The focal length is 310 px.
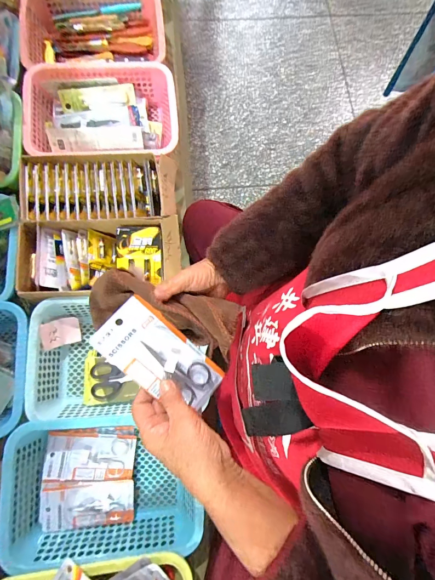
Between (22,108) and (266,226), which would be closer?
(266,226)

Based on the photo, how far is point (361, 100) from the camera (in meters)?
1.270

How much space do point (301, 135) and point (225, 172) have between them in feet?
1.140

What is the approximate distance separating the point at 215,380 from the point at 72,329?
352mm

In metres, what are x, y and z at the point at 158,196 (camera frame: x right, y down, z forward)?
(-0.121, -0.193, 0.634)

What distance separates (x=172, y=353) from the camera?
363mm

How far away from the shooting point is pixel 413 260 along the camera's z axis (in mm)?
170

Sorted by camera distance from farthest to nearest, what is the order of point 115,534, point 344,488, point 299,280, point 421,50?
1. point 421,50
2. point 115,534
3. point 299,280
4. point 344,488

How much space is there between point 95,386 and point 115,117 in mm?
554

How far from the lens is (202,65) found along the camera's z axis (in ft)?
4.134

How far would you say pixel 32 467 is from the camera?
1.715 feet

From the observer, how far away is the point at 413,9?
1.382m

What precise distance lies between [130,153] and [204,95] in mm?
815

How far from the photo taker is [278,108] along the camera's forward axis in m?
1.243

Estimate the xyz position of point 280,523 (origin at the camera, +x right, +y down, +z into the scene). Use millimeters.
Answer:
(58, 213, 280)

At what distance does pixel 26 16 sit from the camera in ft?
2.215

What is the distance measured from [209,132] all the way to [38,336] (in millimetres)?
1015

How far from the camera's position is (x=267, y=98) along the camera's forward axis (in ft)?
4.125

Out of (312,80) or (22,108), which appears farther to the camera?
(312,80)

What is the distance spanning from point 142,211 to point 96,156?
139mm

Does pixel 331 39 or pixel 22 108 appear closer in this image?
pixel 22 108

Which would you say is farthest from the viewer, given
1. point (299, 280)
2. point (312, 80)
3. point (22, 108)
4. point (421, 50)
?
point (312, 80)

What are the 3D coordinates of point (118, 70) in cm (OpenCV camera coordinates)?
(-21.5, -47.4, 66.4)
